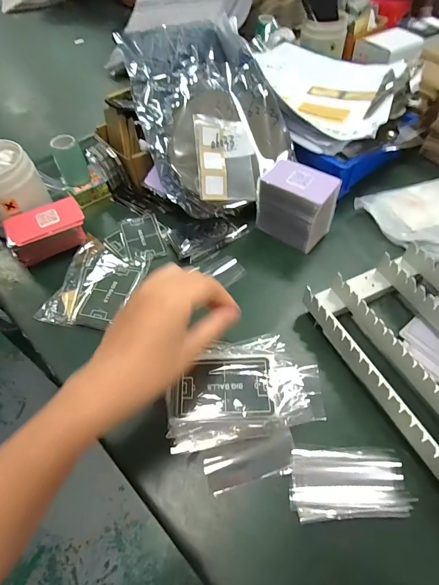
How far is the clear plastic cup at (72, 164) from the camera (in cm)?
51.8
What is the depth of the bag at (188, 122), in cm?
49.3
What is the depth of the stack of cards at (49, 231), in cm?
47.9
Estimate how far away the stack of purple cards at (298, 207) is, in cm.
46.3
